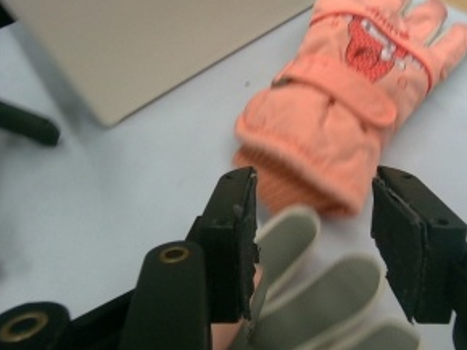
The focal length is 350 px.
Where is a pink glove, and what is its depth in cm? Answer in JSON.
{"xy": [318, 123], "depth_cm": 18.0}
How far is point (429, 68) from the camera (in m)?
0.21
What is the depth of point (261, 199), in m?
0.19
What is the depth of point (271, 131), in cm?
18.1
